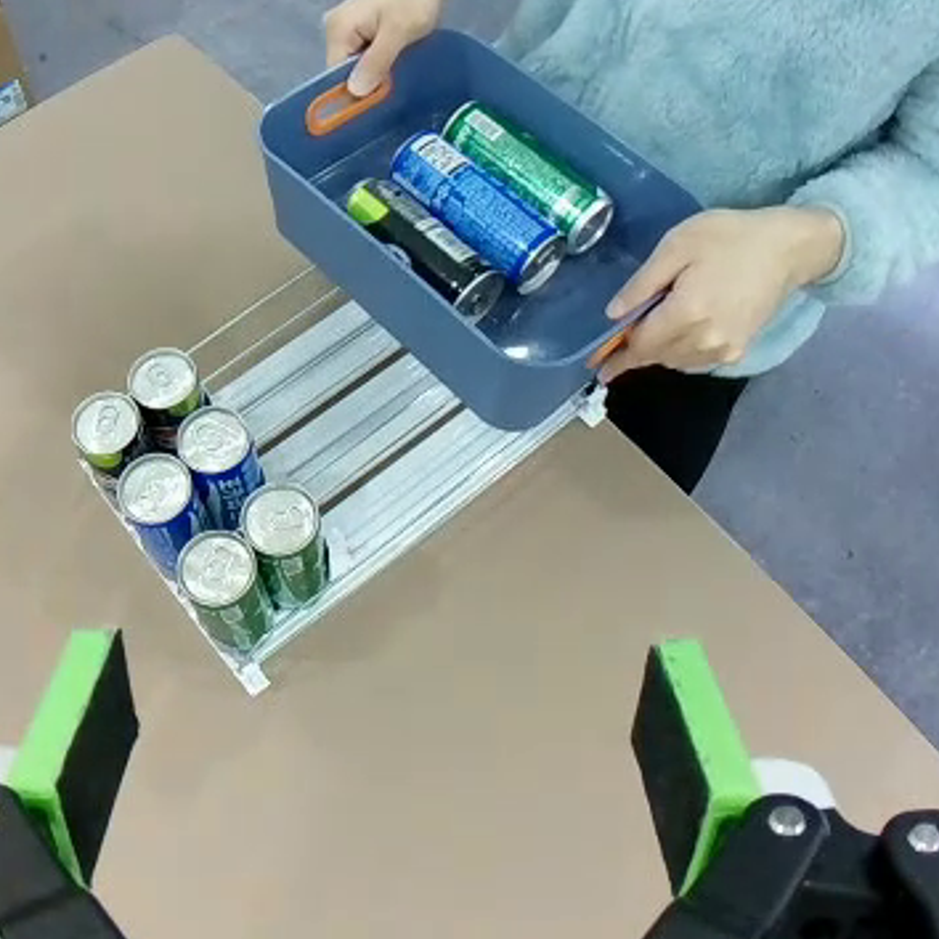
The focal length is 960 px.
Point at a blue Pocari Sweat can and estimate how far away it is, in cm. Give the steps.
Position in the image: (160, 500)
Edges: (136, 531), (194, 495)
Apparent size = √((194 − 136)² + (531 − 495)²) = 68 px
True size ≈ 4.7 cm
Distance = focal length × true size / apparent size = 960 × 4.7 / 68 = 66.4 cm
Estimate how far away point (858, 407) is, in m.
1.842
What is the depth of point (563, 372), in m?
0.569
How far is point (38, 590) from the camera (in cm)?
74.6
